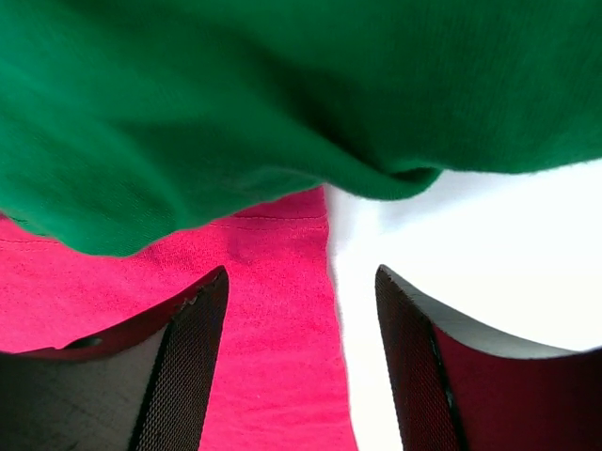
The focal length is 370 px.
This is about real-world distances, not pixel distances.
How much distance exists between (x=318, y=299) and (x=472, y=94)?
0.457ft

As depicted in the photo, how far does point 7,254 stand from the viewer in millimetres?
147

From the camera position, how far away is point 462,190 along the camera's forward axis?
0.150 m

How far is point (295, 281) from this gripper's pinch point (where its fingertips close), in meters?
0.025

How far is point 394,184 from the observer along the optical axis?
0.256 ft

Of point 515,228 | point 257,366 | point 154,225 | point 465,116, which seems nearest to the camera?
point 465,116

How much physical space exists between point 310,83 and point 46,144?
0.168ft

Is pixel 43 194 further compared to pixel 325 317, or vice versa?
pixel 325 317

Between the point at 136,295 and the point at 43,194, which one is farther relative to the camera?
the point at 136,295

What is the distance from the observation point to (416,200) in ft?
0.497

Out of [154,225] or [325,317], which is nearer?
[154,225]

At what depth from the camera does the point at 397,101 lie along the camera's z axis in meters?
0.061

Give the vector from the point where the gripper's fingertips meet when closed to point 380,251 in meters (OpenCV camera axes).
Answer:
(0.037, -0.007, 0.019)

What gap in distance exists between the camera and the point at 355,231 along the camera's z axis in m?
0.160

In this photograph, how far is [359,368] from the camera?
237 millimetres

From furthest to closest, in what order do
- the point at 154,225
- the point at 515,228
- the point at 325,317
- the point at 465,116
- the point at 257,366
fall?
the point at 257,366
the point at 325,317
the point at 515,228
the point at 154,225
the point at 465,116

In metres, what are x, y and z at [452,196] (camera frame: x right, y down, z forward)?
(0.061, -0.013, 0.152)

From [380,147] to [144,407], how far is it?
69mm

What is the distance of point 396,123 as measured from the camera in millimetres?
65

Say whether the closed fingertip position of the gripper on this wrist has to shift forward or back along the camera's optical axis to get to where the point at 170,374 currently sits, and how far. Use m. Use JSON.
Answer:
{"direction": "back", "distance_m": 0.064}

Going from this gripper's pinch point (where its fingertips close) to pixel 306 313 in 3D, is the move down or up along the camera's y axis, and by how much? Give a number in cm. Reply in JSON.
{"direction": "down", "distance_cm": 2.6}

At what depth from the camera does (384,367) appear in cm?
23.9

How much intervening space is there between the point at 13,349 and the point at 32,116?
0.181 metres

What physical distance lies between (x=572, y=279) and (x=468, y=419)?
17.0 centimetres

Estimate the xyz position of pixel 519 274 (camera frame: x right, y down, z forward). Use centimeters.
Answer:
(11.1, 2.4, 18.8)

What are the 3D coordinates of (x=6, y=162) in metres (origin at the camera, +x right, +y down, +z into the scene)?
(-0.058, -0.013, 0.070)

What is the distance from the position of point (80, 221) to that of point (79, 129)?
0.028 meters
